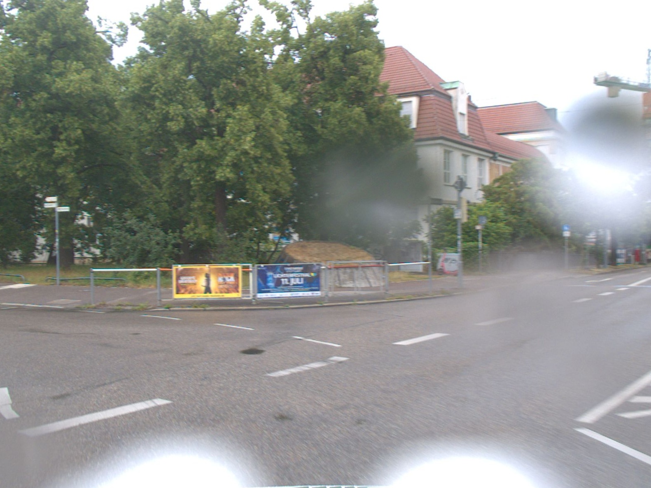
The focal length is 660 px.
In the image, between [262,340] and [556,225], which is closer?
[262,340]

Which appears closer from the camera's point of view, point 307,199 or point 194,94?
point 194,94

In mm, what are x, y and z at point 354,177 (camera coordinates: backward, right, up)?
(-29440, 1298, 2815)

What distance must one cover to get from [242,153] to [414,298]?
7.32 metres

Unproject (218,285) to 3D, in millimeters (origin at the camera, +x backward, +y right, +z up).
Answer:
(-18168, -2925, -1079)

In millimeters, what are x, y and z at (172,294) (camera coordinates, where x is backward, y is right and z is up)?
(-19807, -4583, -1442)

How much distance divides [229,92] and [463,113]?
33.4 metres

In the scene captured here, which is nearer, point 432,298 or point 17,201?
point 432,298

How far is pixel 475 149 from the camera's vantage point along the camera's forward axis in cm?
5387

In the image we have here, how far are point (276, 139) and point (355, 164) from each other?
6.19m

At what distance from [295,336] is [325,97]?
20984mm

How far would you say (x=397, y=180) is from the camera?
29821 millimetres

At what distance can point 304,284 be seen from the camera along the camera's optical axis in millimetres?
18619

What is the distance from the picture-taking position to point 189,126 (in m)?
23.0

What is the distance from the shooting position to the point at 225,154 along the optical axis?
23.3 metres

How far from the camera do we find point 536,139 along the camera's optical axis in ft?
262

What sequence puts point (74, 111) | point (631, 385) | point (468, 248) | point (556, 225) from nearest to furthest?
point (631, 385), point (74, 111), point (468, 248), point (556, 225)

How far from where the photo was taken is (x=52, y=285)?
73.4 feet

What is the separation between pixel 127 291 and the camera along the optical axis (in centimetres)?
2047

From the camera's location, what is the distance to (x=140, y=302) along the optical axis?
18130 millimetres

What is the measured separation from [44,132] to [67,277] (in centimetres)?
565

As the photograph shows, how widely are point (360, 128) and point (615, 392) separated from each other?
898 inches

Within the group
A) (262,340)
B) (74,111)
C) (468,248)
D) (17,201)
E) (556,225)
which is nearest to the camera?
(262,340)
